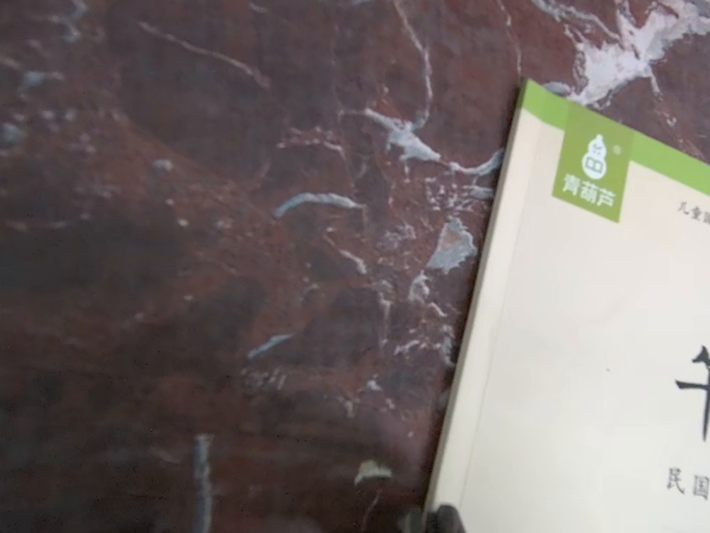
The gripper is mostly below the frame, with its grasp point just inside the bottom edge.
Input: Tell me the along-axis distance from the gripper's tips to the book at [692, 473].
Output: That'd be 26 millimeters.
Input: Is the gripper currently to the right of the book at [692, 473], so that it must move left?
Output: no
